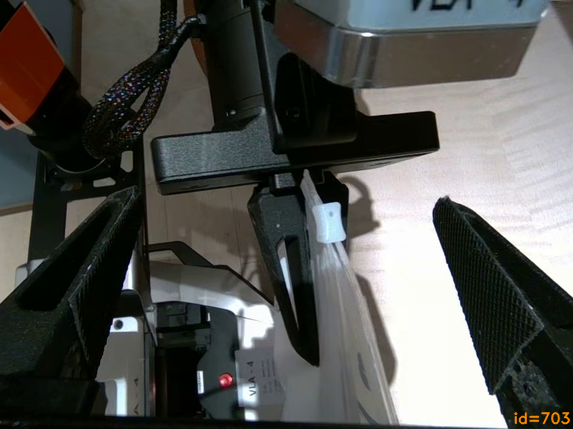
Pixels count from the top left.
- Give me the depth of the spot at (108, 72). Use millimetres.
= 1400
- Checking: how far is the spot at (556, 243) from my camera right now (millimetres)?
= 273
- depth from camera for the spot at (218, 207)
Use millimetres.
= 1161
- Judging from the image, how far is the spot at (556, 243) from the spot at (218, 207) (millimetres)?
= 971
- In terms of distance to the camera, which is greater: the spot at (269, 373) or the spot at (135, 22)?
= spot at (135, 22)
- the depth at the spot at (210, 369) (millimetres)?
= 756
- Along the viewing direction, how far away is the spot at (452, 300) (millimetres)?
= 265
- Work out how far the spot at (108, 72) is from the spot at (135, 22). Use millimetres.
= 248
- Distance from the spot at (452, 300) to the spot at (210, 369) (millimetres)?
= 612
